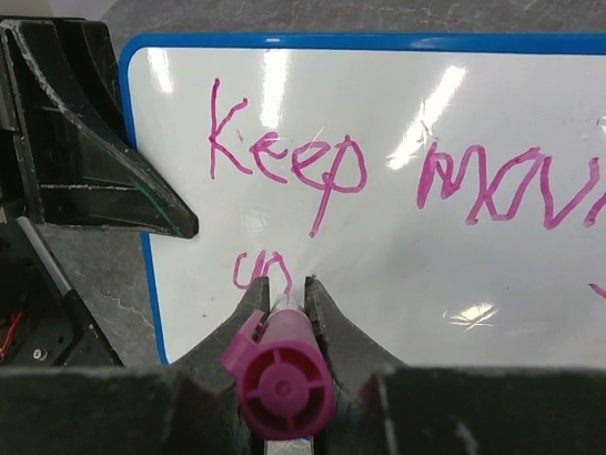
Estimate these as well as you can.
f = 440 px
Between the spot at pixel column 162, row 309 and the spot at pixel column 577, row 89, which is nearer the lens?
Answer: spot at pixel column 577, row 89
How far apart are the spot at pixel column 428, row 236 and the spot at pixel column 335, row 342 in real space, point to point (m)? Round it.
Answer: 0.10
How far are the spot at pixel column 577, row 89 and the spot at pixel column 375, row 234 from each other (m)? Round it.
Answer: 0.09
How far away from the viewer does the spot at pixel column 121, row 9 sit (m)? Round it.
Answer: 0.53
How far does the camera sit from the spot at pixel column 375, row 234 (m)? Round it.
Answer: 0.19
